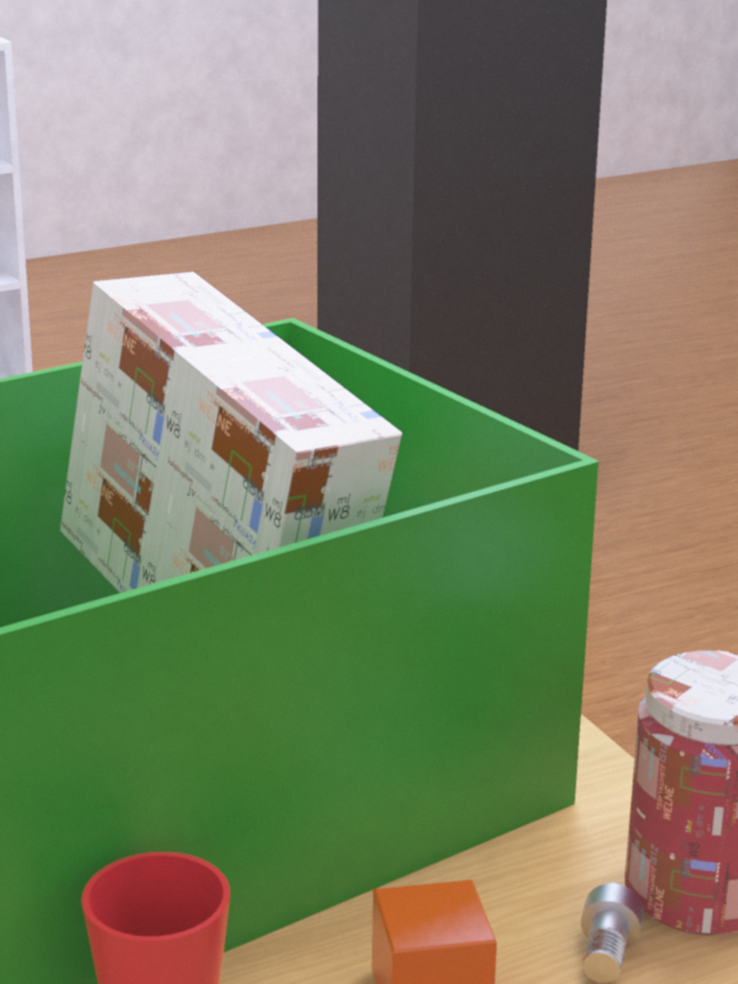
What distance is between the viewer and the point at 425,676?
3.159 feet

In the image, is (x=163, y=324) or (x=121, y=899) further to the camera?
(x=163, y=324)

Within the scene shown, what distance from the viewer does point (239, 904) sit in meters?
0.938

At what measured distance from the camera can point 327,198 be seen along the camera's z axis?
124.50 inches

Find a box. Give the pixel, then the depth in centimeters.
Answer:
[209, 437], 96.2 centimeters

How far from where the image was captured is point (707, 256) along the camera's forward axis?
4.787 meters

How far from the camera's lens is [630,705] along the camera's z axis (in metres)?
2.629

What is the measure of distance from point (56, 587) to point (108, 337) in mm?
206

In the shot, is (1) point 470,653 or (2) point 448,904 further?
(1) point 470,653

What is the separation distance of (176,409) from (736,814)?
1.192 feet

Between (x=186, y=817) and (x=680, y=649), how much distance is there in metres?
1.978

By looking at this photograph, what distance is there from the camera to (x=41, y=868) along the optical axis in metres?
0.853

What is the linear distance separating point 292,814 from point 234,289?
3.593 metres

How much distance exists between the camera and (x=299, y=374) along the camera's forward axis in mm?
979

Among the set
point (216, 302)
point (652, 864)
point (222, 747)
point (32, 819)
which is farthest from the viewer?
point (216, 302)

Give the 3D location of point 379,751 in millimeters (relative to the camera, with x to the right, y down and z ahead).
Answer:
(5, 138, 961)

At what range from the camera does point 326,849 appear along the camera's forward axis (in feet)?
3.158

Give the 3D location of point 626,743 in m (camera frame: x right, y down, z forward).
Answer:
(0.359, 0.351, 2.533)
